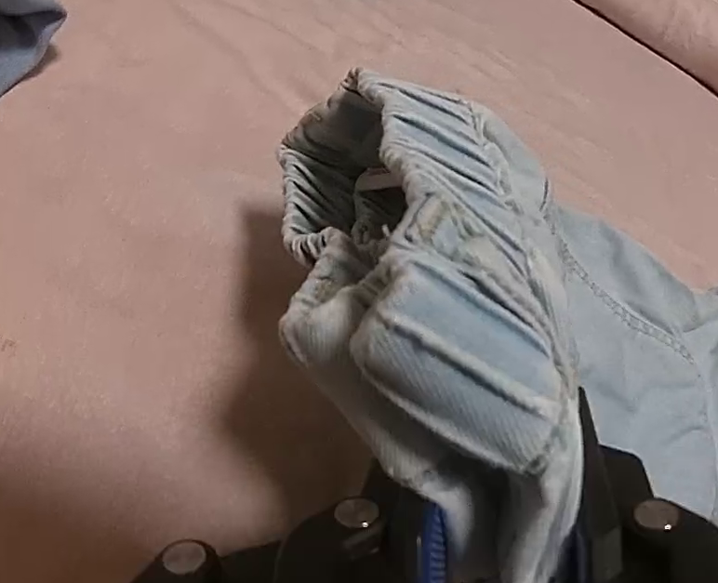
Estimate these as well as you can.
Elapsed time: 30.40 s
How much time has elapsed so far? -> 30.40 s
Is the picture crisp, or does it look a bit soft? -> It looks a bit soft, with fine details slightly smeared.
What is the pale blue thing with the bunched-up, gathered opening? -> It is a light denim garment with an elasticated waistband.
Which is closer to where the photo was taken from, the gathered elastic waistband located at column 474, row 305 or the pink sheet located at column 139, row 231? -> The closer one is the gathered elastic waistband.
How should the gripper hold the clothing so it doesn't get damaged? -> Grip the fabric firmly but avoid yanking it.
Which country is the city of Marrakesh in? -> Morocco
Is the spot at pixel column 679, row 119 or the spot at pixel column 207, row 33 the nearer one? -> The spot at pixel column 207, row 33 is the nearer one.
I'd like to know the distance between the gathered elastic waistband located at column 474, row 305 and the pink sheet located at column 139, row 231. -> Approximately 117 mm.
